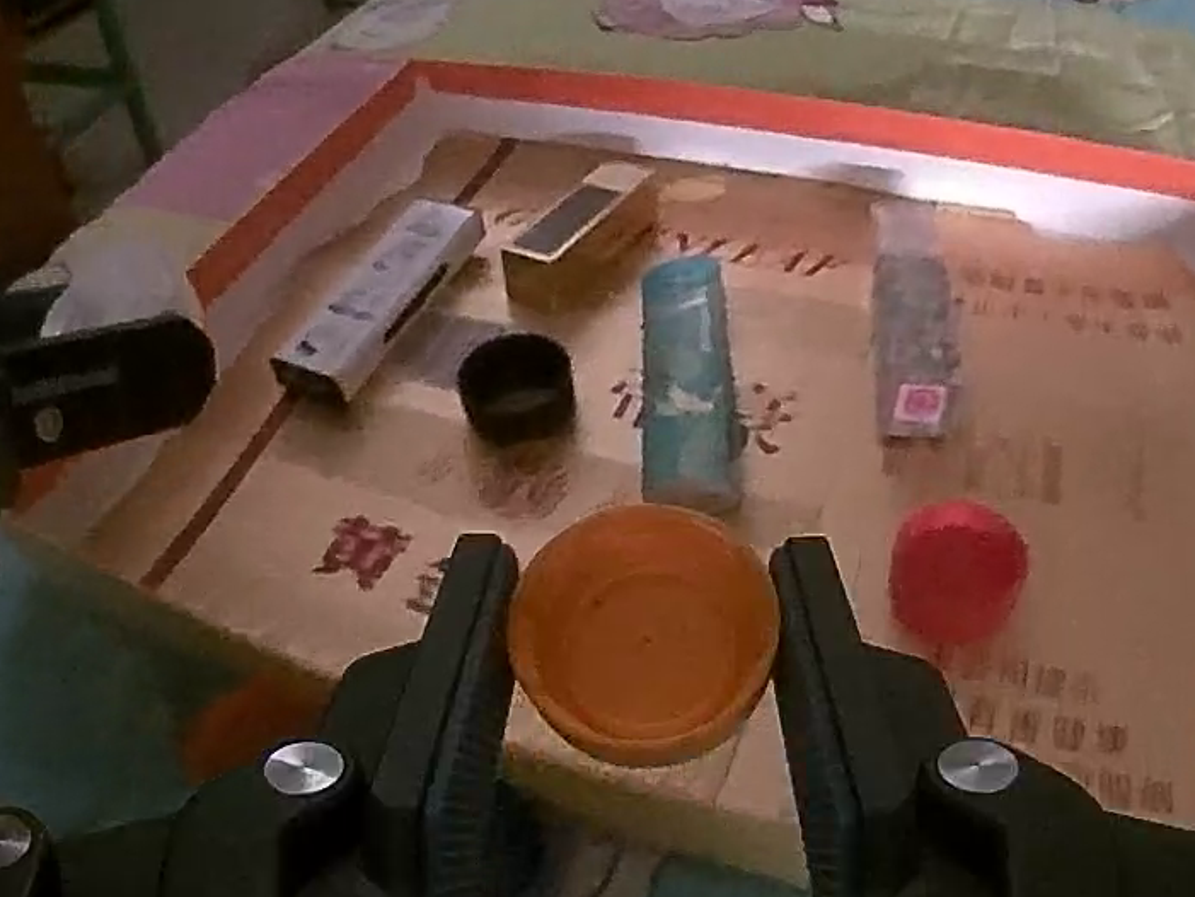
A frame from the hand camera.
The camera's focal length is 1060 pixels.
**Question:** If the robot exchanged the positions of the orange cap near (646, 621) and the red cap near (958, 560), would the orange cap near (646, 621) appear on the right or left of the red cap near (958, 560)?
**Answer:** right

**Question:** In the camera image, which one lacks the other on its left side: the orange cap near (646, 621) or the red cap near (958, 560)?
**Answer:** the orange cap

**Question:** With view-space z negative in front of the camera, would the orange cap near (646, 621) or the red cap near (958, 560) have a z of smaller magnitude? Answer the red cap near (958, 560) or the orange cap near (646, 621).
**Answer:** the orange cap

